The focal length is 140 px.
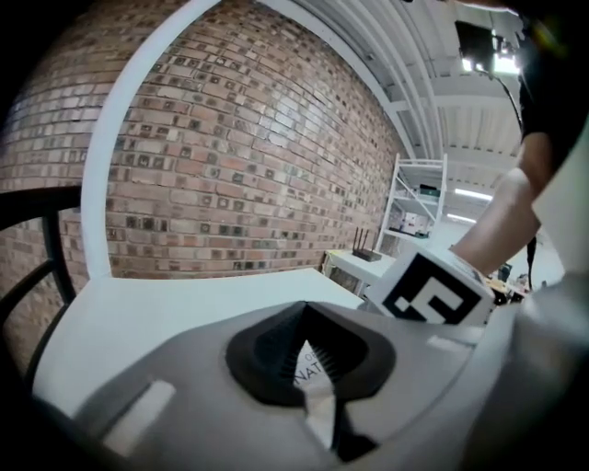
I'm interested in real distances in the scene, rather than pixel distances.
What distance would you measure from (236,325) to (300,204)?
30.82 inches

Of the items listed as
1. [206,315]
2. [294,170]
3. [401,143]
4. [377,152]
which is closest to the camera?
[206,315]

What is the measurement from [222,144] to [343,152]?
2.680 ft

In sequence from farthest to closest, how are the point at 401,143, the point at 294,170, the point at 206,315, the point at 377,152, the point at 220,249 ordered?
the point at 401,143 > the point at 377,152 > the point at 294,170 > the point at 220,249 > the point at 206,315

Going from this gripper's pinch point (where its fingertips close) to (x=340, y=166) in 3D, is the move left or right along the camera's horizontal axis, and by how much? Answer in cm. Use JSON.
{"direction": "right", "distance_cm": 30.2}

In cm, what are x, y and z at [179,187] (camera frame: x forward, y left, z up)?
(44.0, 47.6, 18.8)

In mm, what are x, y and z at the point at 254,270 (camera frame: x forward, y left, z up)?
(739, 245, -207)

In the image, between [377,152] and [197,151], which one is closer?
[197,151]

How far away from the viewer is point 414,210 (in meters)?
1.658

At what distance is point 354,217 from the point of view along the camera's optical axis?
1.191 m

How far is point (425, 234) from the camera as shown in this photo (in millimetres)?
1165

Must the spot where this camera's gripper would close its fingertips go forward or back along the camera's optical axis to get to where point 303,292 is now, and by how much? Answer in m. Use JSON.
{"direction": "forward", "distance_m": 0.322}

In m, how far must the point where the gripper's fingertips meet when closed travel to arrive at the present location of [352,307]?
0.378

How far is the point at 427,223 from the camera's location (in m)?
1.684

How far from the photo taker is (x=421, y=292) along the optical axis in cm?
6.8

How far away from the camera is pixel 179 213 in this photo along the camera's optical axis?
0.463 metres

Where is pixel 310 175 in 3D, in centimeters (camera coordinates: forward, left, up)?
(79.9, -7.3, 35.6)

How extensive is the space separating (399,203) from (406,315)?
6.840ft

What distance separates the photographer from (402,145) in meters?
1.585

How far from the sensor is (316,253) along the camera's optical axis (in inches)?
39.56

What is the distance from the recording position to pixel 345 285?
4.409 feet

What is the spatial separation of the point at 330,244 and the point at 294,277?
627mm

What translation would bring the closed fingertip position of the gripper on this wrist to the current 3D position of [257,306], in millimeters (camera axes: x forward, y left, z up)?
(210, 113, -132)

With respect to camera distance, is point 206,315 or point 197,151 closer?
point 206,315

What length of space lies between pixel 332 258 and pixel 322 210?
367 millimetres

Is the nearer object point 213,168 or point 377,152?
point 213,168

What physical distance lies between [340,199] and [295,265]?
59.0 centimetres
